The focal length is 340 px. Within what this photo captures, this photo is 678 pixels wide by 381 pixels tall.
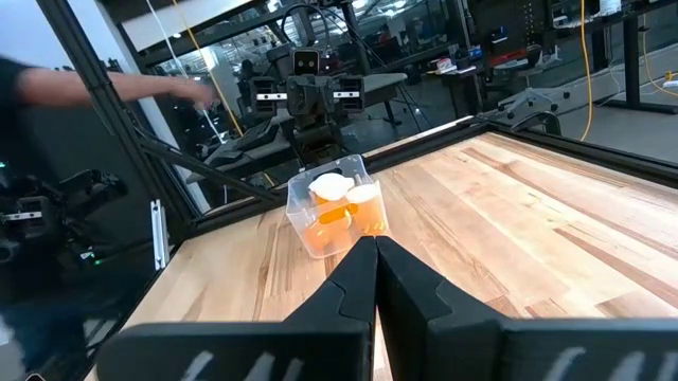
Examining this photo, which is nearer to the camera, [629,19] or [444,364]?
[444,364]

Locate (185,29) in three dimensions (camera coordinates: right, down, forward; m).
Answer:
(-1.629, -1.636, 3.457)

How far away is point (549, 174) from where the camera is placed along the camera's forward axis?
50.7 cm

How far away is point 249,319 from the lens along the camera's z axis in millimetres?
420

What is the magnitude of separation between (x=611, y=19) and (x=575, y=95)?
1228 millimetres

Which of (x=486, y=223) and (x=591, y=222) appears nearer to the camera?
(x=591, y=222)

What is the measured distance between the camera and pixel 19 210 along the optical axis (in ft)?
2.091

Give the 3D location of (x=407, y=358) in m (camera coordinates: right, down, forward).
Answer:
(0.013, 0.034, 0.070)

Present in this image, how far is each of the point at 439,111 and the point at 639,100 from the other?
67.86 inches

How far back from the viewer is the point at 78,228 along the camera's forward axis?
0.768 m

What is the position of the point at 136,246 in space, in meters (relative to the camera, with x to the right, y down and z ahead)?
(-0.494, 0.132, 0.800)

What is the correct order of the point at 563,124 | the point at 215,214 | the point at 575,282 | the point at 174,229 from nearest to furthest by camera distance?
1. the point at 575,282
2. the point at 174,229
3. the point at 215,214
4. the point at 563,124

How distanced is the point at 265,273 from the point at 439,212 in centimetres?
27.5

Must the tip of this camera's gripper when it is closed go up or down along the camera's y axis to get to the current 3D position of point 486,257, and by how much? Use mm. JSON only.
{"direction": "down", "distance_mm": 57}

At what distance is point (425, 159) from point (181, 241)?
574mm

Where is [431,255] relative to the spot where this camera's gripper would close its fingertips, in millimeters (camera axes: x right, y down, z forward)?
(94, 62, 310)

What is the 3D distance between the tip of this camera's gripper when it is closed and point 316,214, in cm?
36.5

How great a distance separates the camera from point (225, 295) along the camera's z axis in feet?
1.603

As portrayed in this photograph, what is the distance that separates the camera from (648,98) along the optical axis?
2891 millimetres

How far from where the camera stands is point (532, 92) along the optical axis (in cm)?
370.3

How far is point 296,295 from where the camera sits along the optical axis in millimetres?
434

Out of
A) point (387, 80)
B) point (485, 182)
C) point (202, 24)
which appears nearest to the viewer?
point (485, 182)

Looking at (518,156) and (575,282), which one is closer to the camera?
(575,282)

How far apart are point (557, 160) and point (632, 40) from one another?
3.187m

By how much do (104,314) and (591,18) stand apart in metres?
3.120

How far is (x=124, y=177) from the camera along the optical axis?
30.32 inches

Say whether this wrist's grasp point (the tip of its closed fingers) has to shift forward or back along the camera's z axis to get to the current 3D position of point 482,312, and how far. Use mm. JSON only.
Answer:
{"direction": "back", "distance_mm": 50}
